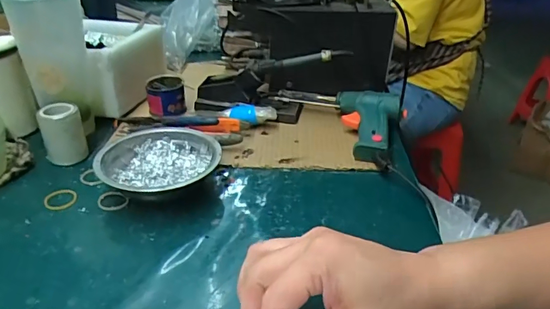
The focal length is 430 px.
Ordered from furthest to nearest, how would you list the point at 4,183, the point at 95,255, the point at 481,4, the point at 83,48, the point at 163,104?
the point at 481,4 > the point at 163,104 > the point at 83,48 > the point at 4,183 > the point at 95,255

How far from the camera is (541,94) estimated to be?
2.42 meters

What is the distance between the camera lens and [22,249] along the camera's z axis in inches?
15.05

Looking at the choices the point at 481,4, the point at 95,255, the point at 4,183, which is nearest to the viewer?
the point at 95,255

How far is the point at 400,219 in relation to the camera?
1.424ft

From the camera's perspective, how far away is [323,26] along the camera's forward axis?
0.61 metres

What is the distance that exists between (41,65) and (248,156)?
0.26 metres

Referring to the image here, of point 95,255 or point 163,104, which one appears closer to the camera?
point 95,255

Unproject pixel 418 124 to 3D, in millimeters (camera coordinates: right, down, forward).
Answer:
(402, -83, 1207)

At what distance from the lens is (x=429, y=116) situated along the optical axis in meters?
1.21

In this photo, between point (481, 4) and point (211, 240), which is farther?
point (481, 4)

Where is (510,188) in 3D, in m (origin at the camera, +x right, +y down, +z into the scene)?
(1.064, 0.154, 1.947)

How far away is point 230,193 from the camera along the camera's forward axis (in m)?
0.47

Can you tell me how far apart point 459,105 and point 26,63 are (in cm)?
111.8

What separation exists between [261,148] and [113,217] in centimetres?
19.5

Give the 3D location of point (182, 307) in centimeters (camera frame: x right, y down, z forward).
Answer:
(-7.1, 11.7, 33.0)

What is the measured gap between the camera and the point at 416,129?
1216 mm

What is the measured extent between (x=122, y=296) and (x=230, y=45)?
1.676ft

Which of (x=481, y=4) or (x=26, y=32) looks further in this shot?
(x=481, y=4)

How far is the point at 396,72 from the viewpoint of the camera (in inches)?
48.08

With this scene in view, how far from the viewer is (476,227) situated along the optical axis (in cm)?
70.3

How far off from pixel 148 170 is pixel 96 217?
0.08 meters

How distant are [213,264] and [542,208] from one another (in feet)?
6.40
